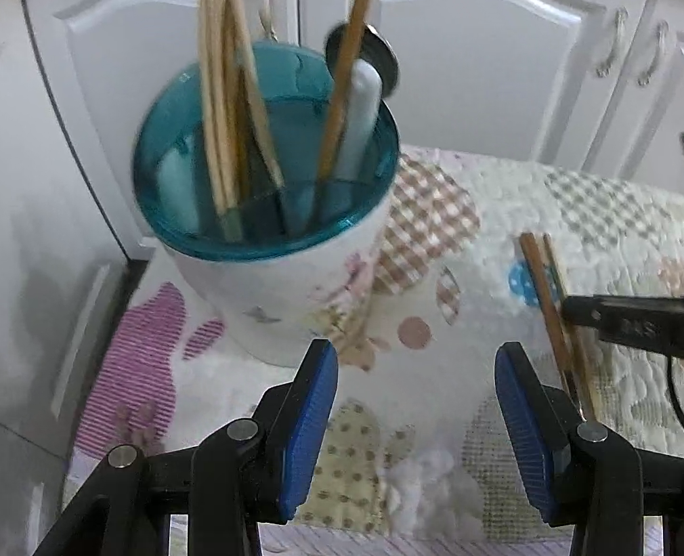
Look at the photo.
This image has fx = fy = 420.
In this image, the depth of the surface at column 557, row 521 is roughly 6 centimeters.
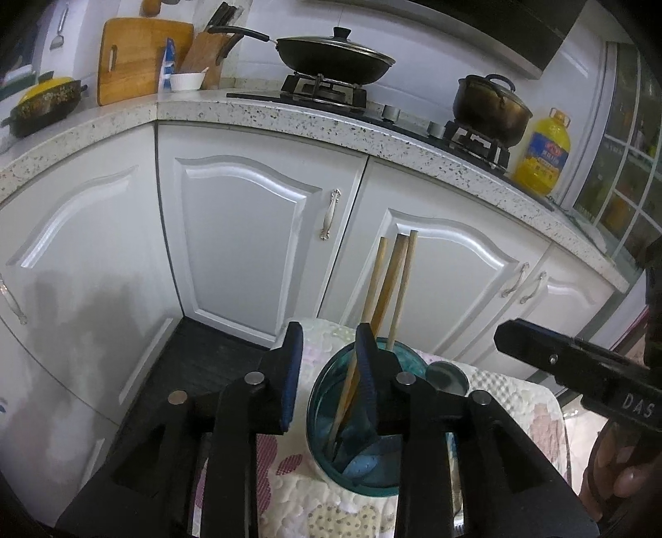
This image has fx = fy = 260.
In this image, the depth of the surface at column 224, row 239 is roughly 55 centimeters.
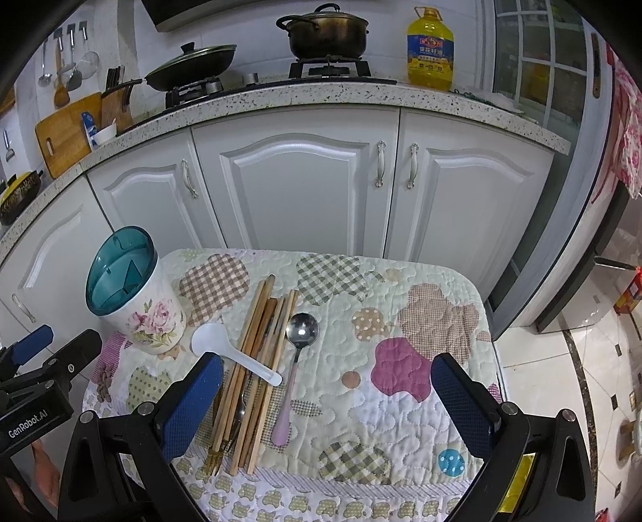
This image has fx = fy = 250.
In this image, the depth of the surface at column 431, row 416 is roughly 22 centimeters.
